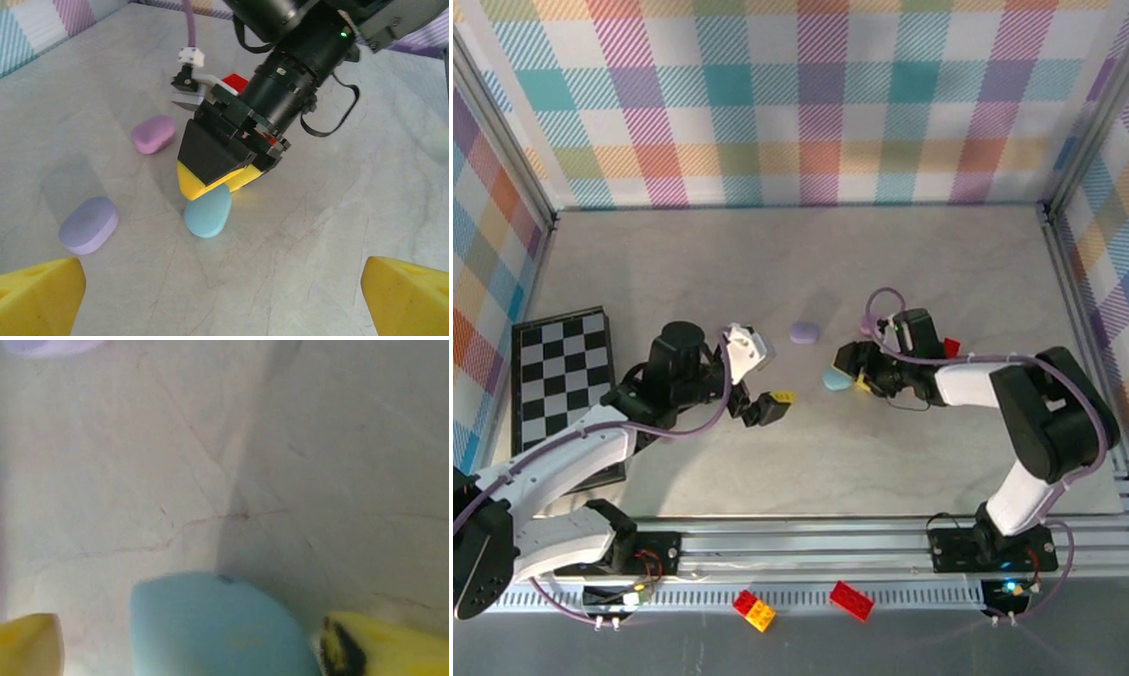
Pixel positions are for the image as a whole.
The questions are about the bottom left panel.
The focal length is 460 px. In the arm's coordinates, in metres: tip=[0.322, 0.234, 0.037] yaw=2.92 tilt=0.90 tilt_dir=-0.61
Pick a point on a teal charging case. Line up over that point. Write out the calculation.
Teal charging case: at (224, 661)
Spot straight below the gripper: (191, 637)
Offset right in the picture ~ 0.009 m
Offset up in the picture ~ -0.001 m
Picture right, in the arm's axes = (cos(yaw), sin(yaw)) = (cos(2.92), sin(2.92)) = (-0.976, 0.220)
Picture up, in the arm's axes = (-sin(yaw), cos(yaw)) = (-0.220, -0.976)
Move = offset right * picture right + offset up * picture up = 0.009 * (-0.976, 0.220) + (-0.001) * (-0.220, -0.976) = (-0.009, 0.003) m
New position = tip + move = (0.322, 0.234) + (-0.009, 0.003) = (0.313, 0.237) m
Length of the move = sqrt((-0.009)**2 + 0.003**2) = 0.009 m
Lined up before moving (within 0.02 m)? 0.009 < 0.02, so yes
